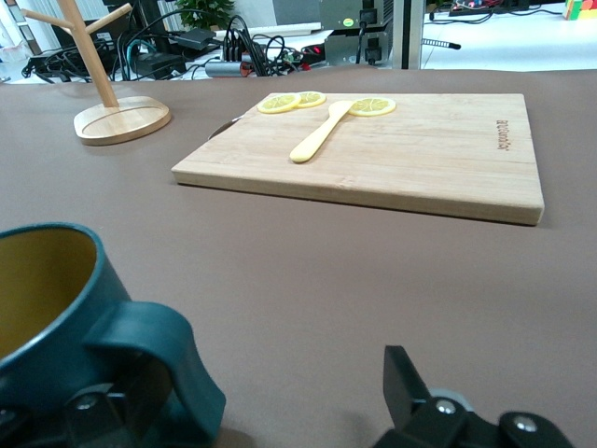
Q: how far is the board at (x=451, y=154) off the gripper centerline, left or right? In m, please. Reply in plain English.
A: The side offset from the fingertips to the board at (x=451, y=154) works out to 0.144 meters right.
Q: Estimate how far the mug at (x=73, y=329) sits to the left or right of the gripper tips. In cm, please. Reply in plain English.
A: Lining my fingers up with the mug at (x=73, y=329) takes a sideways move of 5.3 centimeters left.
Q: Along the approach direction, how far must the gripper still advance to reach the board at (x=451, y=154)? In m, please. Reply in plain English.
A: Looking down the gripper's axis, the fingertips are behind the board at (x=451, y=154) by 0.170 meters.
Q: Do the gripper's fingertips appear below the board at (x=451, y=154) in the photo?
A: Yes.
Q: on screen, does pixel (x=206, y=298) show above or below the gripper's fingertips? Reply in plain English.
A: Pixel (x=206, y=298) appears above the gripper's fingertips in the image.
